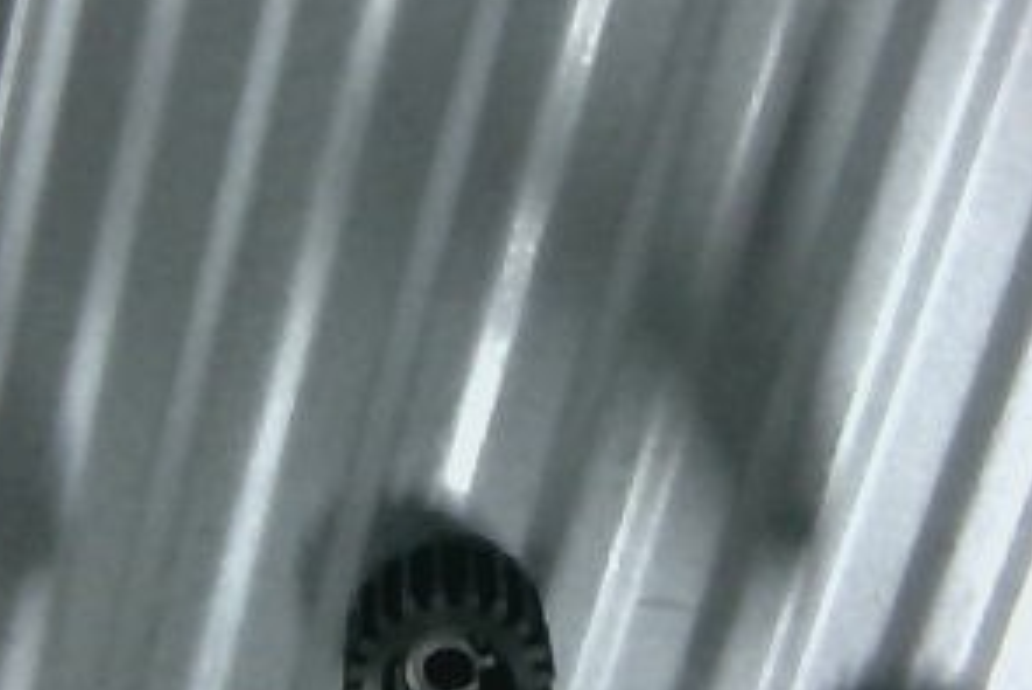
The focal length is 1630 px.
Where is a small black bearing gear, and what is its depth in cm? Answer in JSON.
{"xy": [446, 649], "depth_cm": 16.8}
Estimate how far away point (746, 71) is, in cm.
16.2
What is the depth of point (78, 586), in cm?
17.4
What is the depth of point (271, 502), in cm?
17.2
